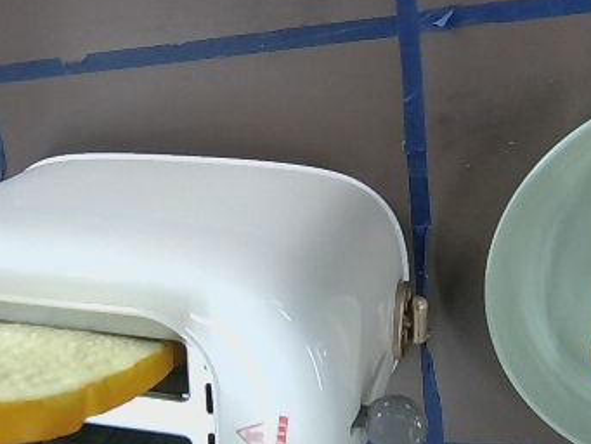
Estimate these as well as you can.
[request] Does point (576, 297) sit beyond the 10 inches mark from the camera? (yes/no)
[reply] Yes
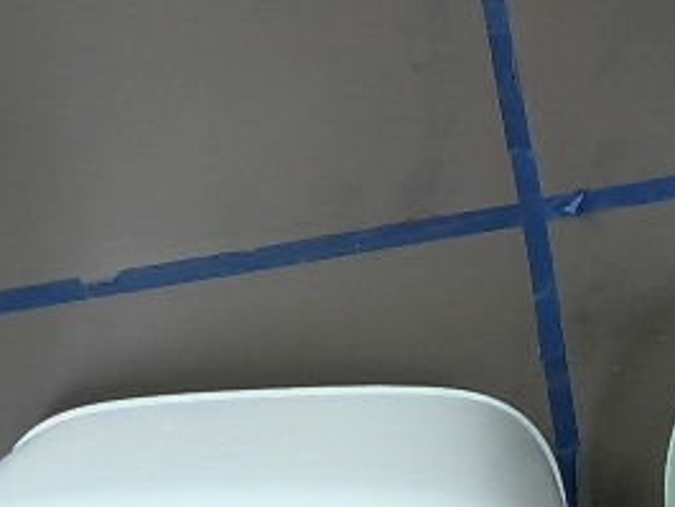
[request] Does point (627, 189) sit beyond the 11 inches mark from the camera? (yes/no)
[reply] Yes
